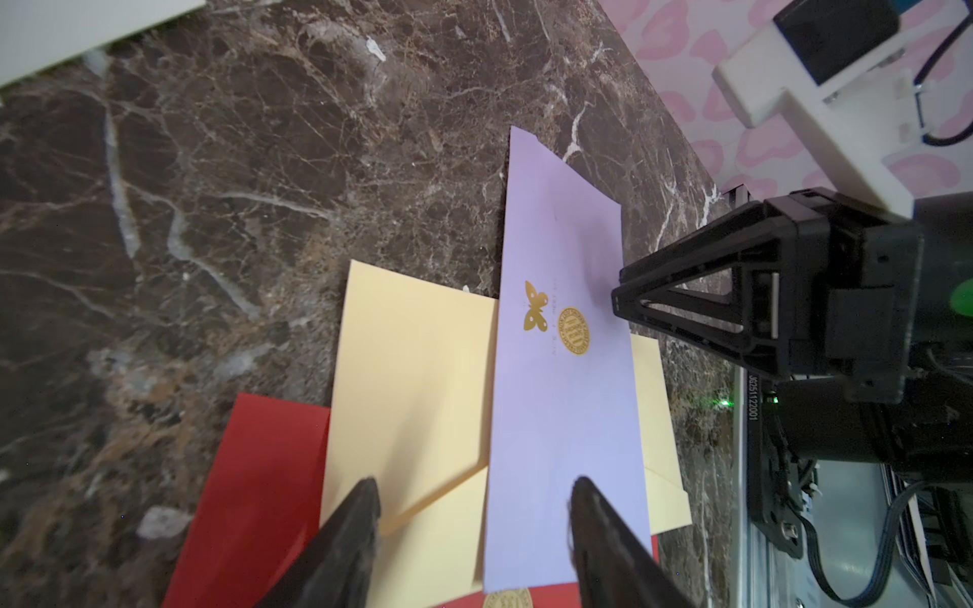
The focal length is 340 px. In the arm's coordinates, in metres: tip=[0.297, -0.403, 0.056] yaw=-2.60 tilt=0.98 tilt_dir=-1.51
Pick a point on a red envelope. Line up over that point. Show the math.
Red envelope: at (264, 475)
Going straight down, the gripper lands at: (416, 483)
Error right in the image ≈ -0.049 m
Error up in the image ≈ 0.005 m
Image right, in the arm's axes = (cos(yaw), sin(yaw)) = (cos(-2.60), sin(-2.60)) = (-0.857, -0.516)
Image up, in the arm's axes = (-sin(yaw), cos(yaw)) = (0.516, -0.857)
Move = error right * image right + error up * image up = -0.049 * (-0.857, -0.516) + 0.005 * (0.516, -0.857) = (0.045, 0.021) m
Goal = tip + move = (0.297, -0.403) + (0.045, 0.021) = (0.342, -0.382) m
Distance to move = sqrt(0.045^2 + 0.021^2) = 0.050 m
Lined up before the move (within 0.02 m)? 0.050 >= 0.02, so no
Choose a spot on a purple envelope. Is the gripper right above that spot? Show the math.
Purple envelope: at (563, 411)
Going straight down, the gripper lands at: (416, 483)
Error right in the image ≈ 0.080 m
Error up in the image ≈ 0.026 m
Image right, in the arm's axes = (cos(yaw), sin(yaw)) = (cos(-2.60), sin(-2.60)) = (-0.857, -0.516)
Image up, in the arm's axes = (-sin(yaw), cos(yaw)) = (0.516, -0.857)
Move = error right * image right + error up * image up = 0.080 * (-0.857, -0.516) + 0.026 * (0.516, -0.857) = (-0.055, -0.064) m
Goal = tip + move = (0.297, -0.403) + (-0.055, -0.064) = (0.242, -0.467) m
Distance to move = sqrt((-0.055)^2 + (-0.064)^2) = 0.084 m
Lined up (within 0.02 m)? 0.084 >= 0.02, so no
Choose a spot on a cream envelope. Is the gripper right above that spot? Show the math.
Cream envelope: at (416, 358)
Going straight down, the gripper lands at: (416, 483)
Error right in the image ≈ -0.002 m
Error up in the image ≈ 0.043 m
Image right, in the arm's axes = (cos(yaw), sin(yaw)) = (cos(-2.60), sin(-2.60)) = (-0.857, -0.516)
Image up, in the arm's axes = (-sin(yaw), cos(yaw)) = (0.516, -0.857)
Move = error right * image right + error up * image up = -0.002 * (-0.857, -0.516) + 0.043 * (0.516, -0.857) = (0.024, -0.036) m
Goal = tip + move = (0.297, -0.403) + (0.024, -0.036) = (0.321, -0.439) m
Distance to move = sqrt(0.024^2 + (-0.036)^2) = 0.043 m
Lined up (within 0.02 m)? 0.043 >= 0.02, so no
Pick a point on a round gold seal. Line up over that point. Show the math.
Round gold seal: at (573, 330)
Going straight down, the gripper lands at: (416, 483)
Error right in the image ≈ 0.094 m
Error up in the image ≈ 0.069 m
Image right, in the arm's axes = (cos(yaw), sin(yaw)) = (cos(-2.60), sin(-2.60)) = (-0.857, -0.516)
Image up, in the arm's axes = (-sin(yaw), cos(yaw)) = (0.516, -0.857)
Move = error right * image right + error up * image up = 0.094 * (-0.857, -0.516) + 0.069 * (0.516, -0.857) = (-0.045, -0.108) m
Goal = tip + move = (0.297, -0.403) + (-0.045, -0.108) = (0.252, -0.511) m
Distance to move = sqrt((-0.045)^2 + (-0.108)^2) = 0.117 m
Lined up before the move (within 0.02 m)? 0.117 >= 0.02, so no
